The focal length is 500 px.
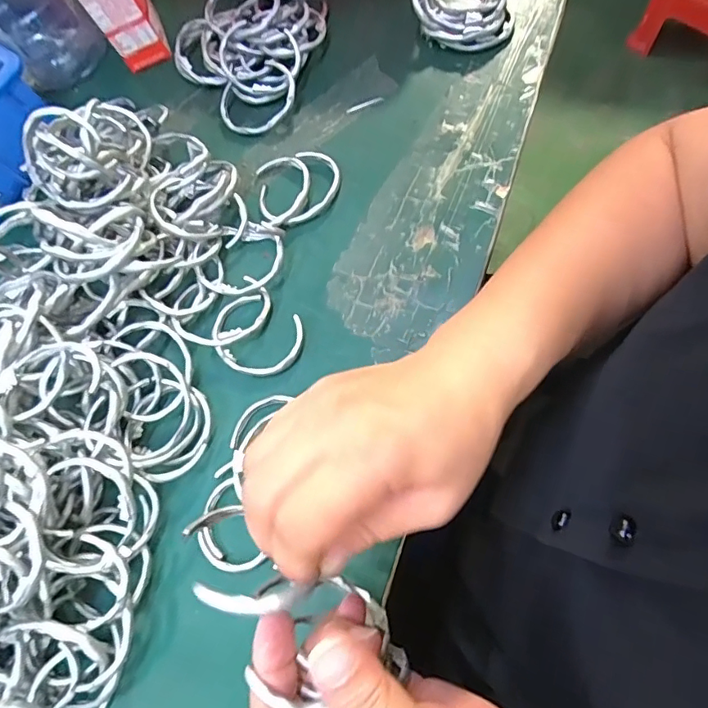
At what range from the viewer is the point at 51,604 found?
11.77 inches

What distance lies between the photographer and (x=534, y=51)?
1.289ft

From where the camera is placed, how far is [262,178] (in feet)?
1.327

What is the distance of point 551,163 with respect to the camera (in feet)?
3.633

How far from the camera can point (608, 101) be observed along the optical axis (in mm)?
1151

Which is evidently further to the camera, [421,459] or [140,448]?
[140,448]

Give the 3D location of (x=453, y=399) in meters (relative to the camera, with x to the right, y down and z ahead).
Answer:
(0.041, 0.018, 0.198)

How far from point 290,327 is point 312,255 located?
59 millimetres

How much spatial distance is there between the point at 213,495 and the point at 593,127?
1218 millimetres

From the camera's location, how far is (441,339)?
235mm

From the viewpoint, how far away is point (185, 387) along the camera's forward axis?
0.339 meters

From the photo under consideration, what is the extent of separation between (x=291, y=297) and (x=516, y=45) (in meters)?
0.278

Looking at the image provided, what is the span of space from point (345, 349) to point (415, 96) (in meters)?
0.222

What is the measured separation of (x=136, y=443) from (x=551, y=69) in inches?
48.73

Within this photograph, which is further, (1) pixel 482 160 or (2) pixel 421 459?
(1) pixel 482 160

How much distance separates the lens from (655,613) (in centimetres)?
17.1

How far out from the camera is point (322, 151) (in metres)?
0.399

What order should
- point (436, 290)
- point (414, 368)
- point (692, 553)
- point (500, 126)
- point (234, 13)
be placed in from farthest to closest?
point (234, 13)
point (500, 126)
point (436, 290)
point (414, 368)
point (692, 553)

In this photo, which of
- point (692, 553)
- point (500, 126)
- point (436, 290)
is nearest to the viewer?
point (692, 553)

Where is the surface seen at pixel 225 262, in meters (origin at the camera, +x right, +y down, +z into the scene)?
(-0.095, -0.069, 0.382)

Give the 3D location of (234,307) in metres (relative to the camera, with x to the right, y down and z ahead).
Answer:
(-0.083, -0.034, 0.362)

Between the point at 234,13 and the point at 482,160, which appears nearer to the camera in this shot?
the point at 482,160

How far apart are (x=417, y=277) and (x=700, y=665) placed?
255 millimetres
